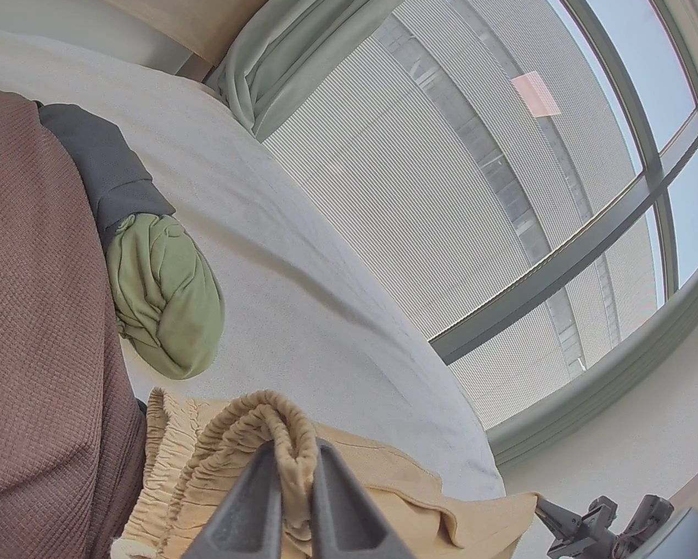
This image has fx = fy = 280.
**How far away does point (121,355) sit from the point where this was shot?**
Approx. 130 mm.

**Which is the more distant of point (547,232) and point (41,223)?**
Point (547,232).

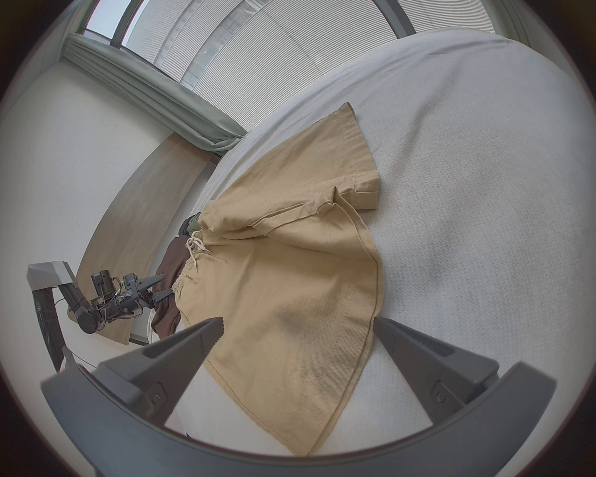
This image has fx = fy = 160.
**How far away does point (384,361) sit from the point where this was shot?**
Approx. 75 mm.

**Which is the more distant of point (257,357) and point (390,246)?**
Point (257,357).

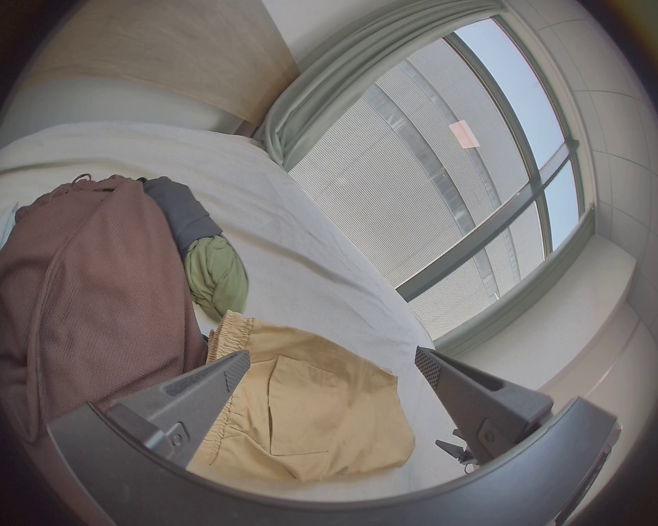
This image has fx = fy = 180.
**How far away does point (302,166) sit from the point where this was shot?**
Approx. 1060 mm.

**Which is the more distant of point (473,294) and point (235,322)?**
Point (473,294).

